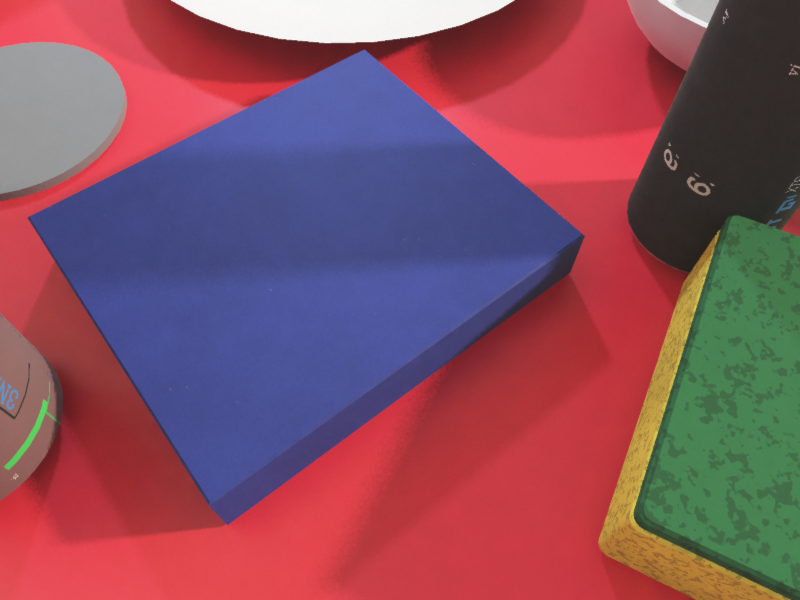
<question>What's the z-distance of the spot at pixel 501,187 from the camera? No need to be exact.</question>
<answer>Maybe 237 millimeters.</answer>
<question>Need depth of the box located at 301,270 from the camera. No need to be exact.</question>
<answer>Its depth is about 217 millimeters.</answer>
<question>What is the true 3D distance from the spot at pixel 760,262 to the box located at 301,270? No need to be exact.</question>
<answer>~145 millimeters</answer>
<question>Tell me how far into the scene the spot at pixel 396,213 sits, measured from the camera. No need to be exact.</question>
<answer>Close to 231 millimeters.</answer>
